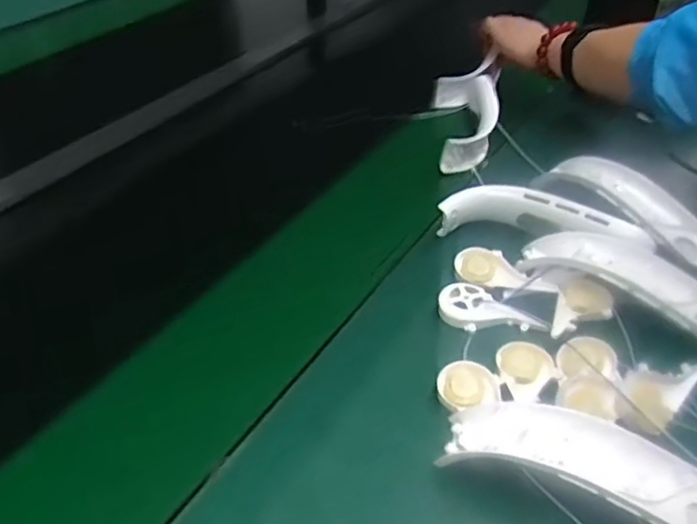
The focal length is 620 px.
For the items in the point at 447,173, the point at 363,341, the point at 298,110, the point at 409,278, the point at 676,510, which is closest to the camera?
the point at 676,510

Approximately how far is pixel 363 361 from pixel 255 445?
0.373 feet

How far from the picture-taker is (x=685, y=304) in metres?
0.547

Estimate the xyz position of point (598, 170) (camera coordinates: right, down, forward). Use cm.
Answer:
(26.4, -9.7, 65.3)

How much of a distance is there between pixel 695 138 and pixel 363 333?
1.552 ft

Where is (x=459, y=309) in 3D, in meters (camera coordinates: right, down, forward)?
(0.096, 0.041, 0.535)

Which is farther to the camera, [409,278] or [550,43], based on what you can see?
[550,43]

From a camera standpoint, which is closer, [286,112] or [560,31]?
[560,31]

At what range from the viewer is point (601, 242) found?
1.846 feet

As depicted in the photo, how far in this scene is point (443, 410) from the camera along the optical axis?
46.6cm

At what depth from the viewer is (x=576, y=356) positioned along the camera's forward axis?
49.1cm

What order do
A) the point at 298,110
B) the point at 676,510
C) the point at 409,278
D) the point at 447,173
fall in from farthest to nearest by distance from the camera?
1. the point at 298,110
2. the point at 447,173
3. the point at 409,278
4. the point at 676,510

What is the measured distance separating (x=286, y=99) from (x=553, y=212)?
4.419 feet

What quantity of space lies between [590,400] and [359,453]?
0.596 ft

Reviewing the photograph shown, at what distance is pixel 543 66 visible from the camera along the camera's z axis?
0.780 m

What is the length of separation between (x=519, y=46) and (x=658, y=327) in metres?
0.422

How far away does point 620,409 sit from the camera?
456mm

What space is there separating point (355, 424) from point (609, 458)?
17.4cm

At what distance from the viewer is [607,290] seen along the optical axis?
54.2 centimetres

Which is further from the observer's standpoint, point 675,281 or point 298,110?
point 298,110

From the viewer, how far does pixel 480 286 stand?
0.551m

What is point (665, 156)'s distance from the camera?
775 mm

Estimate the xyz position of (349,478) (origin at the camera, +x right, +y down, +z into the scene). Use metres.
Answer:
(0.001, 0.144, 0.412)
